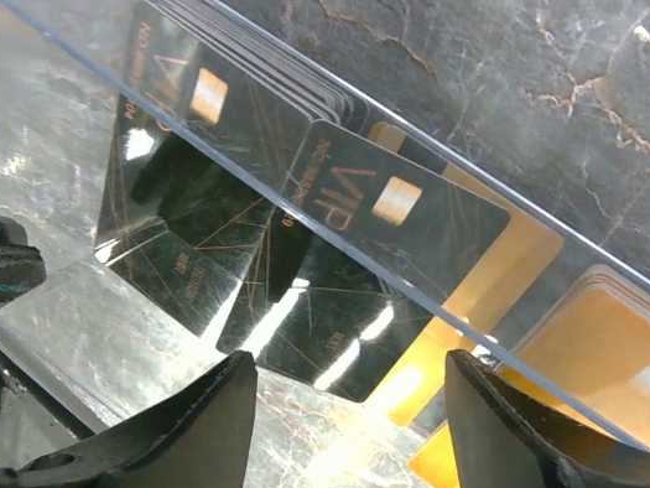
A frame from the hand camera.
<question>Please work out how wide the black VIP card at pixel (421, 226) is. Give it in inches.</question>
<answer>1 inch</answer>
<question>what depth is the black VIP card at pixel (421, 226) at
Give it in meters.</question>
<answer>0.14 meters</answer>
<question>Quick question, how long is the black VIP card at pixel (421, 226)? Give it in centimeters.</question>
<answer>5 centimeters</answer>
